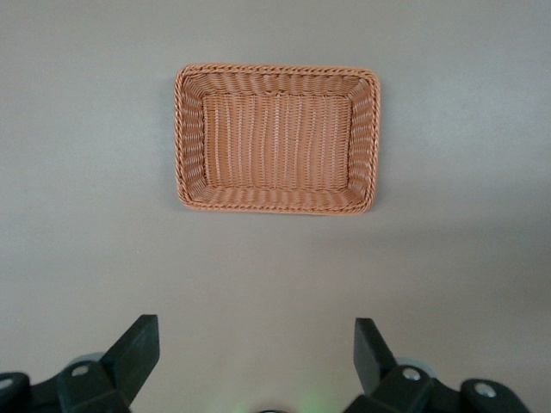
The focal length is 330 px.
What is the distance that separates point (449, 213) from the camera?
64.2cm

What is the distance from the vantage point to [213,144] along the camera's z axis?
2.049 feet

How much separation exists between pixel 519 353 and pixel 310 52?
2.405 ft

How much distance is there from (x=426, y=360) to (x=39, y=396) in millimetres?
747

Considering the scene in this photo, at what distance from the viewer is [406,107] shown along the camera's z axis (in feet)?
2.010

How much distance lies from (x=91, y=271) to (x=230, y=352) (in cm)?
32.9

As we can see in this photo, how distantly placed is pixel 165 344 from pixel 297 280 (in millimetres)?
310

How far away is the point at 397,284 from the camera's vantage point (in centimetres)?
66.6

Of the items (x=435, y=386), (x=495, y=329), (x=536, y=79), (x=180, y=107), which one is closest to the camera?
(x=435, y=386)

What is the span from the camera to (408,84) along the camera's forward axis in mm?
606

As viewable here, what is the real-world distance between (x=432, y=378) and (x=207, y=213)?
0.580 m

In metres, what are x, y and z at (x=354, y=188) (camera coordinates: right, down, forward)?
(0.140, -0.041, 0.614)

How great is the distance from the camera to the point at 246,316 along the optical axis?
0.682 meters

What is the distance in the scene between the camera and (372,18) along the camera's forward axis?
590 millimetres

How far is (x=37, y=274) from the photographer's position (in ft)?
2.220

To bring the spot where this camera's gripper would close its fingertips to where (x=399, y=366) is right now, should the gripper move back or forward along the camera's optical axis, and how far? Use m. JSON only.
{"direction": "back", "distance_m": 0.053}

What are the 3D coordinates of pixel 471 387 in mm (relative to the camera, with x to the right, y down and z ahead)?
(57, 52, 97)

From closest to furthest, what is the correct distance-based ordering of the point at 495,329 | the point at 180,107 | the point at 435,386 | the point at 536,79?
the point at 435,386, the point at 180,107, the point at 536,79, the point at 495,329

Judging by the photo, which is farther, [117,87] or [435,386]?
[117,87]

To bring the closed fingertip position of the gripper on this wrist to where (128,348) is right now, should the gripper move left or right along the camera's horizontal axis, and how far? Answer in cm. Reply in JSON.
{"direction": "left", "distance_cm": 4.5}

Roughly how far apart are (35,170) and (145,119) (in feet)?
0.798

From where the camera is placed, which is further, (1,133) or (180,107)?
(1,133)

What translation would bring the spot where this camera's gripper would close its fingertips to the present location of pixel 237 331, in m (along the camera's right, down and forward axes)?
(-0.074, 0.189, 0.524)

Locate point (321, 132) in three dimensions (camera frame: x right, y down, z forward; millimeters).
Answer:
(80, -144, 616)

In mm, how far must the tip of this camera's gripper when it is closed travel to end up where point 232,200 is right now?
453

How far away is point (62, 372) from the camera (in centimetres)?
10.6

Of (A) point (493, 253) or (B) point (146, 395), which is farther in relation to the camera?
(B) point (146, 395)
